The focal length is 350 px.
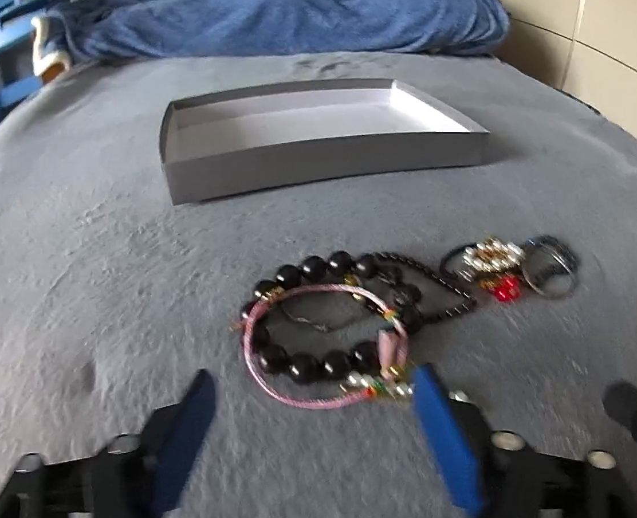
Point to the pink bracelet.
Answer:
(327, 346)

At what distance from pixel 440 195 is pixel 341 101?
222 mm

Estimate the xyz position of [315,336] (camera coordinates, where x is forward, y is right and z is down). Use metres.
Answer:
(0.174, -0.002, 0.039)

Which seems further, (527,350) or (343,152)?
(343,152)

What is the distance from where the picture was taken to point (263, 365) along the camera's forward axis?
154 millimetres

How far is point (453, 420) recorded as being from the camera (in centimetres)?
7.9

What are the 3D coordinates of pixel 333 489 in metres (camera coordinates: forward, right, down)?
(0.118, 0.006, 0.090)

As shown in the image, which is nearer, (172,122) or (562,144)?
(172,122)

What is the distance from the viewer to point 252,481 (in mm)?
119

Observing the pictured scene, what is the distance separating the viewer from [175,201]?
245 millimetres

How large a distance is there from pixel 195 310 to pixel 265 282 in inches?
1.67

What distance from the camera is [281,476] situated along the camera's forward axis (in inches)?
4.77

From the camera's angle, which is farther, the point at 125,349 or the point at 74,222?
the point at 74,222

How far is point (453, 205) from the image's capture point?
0.27 metres

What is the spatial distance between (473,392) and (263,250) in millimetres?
147

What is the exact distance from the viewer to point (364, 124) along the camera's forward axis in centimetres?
37.7

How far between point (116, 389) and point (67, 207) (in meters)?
0.20

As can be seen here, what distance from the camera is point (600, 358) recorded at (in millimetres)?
158
